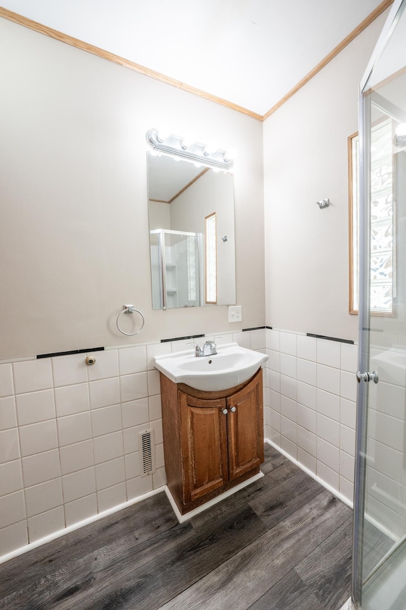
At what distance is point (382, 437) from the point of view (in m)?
1.04

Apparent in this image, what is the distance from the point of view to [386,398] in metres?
1.03

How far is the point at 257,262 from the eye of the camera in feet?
6.41

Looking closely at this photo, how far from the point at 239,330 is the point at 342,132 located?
1337 mm

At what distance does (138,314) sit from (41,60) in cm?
134

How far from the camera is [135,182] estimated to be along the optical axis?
1470 millimetres

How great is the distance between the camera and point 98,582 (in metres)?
1.12

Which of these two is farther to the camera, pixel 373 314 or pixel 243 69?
pixel 243 69

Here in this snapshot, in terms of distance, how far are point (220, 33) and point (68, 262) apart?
4.60 feet

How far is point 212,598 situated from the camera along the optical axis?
1.04 m

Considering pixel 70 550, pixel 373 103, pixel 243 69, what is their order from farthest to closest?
pixel 243 69, pixel 70 550, pixel 373 103

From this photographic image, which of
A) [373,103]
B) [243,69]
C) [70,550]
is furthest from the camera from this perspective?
[243,69]

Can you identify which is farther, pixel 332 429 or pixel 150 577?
pixel 332 429

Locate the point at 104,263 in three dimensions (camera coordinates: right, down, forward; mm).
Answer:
(-547, -230, 1400)

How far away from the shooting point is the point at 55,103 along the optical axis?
1265 millimetres

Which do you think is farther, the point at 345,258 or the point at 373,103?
the point at 345,258

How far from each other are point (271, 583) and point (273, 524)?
28 cm

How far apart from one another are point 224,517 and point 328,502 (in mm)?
608

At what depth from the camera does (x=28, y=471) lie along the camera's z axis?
1.25 metres

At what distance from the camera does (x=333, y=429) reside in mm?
1526

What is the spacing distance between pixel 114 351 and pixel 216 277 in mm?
815

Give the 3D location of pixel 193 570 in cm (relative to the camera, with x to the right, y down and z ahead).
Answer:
(-4, 120, 115)

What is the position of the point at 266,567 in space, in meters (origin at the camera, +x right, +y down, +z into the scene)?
(0.29, 1.19, 1.15)
